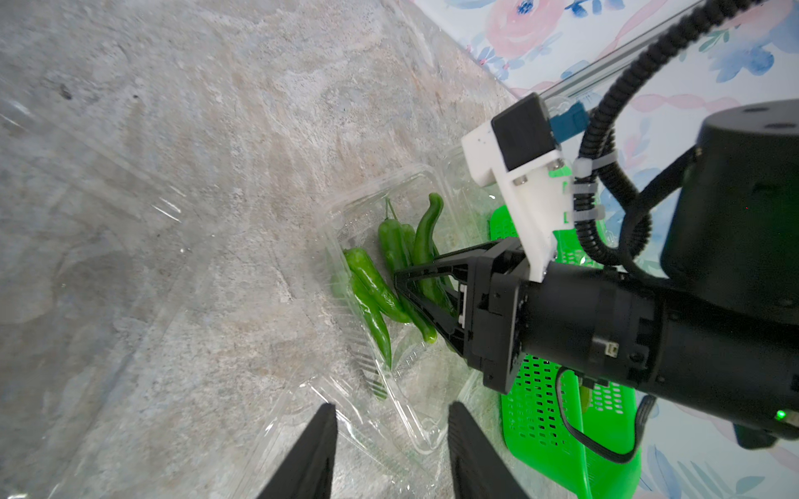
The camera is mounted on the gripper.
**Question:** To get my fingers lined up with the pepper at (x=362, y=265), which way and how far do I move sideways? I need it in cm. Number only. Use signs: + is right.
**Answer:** -2.4

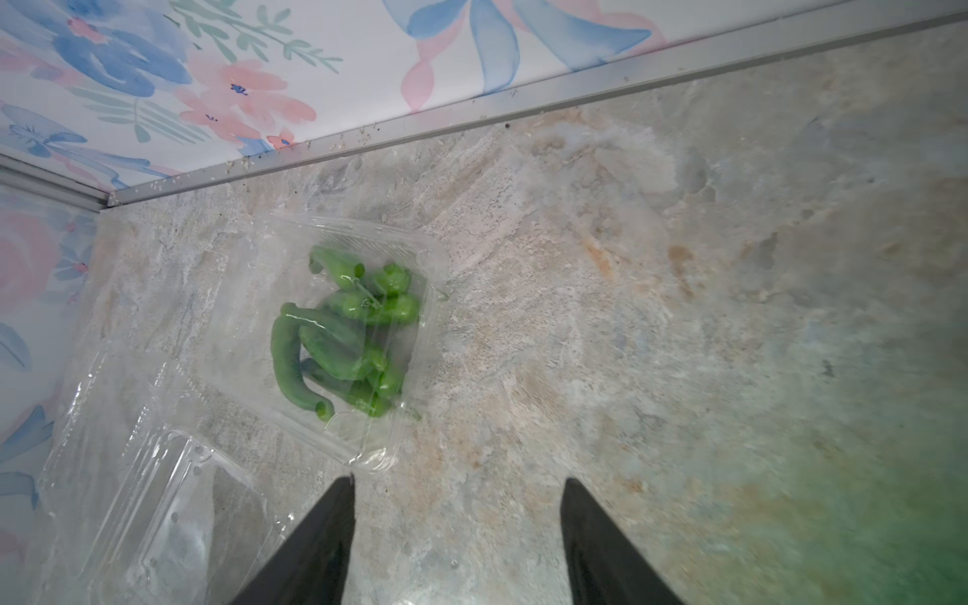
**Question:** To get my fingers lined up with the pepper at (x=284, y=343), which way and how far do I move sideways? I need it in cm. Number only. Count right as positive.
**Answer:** -13.6

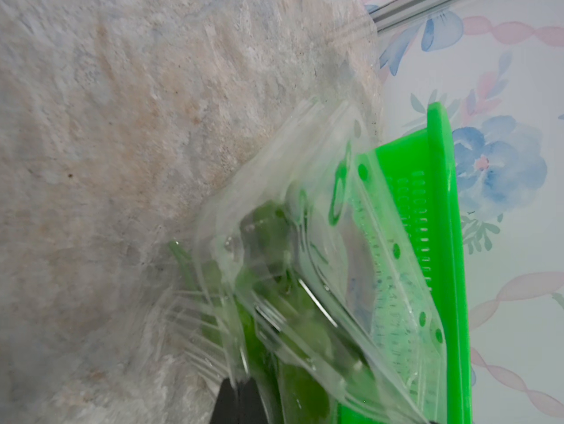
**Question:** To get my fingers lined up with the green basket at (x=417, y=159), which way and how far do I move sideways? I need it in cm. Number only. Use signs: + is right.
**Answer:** +15.0

